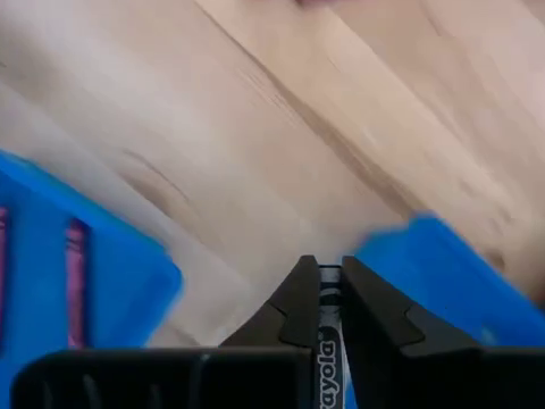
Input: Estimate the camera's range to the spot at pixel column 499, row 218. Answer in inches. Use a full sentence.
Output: Measured from the camera, the spot at pixel column 499, row 218 is 8.2 in away.
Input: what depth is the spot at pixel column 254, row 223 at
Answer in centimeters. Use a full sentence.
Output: From the lens, the spot at pixel column 254, row 223 is about 20.1 cm away.
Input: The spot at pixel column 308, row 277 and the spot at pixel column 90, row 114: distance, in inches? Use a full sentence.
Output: distance from the spot at pixel column 308, row 277 to the spot at pixel column 90, row 114 is roughly 6.1 in
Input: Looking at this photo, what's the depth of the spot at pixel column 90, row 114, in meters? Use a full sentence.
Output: The spot at pixel column 90, row 114 lies at roughly 0.190 m from the camera.
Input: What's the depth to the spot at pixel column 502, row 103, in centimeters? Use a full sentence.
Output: The depth of the spot at pixel column 502, row 103 is 20.0 cm.
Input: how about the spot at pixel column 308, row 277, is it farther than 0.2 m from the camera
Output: no
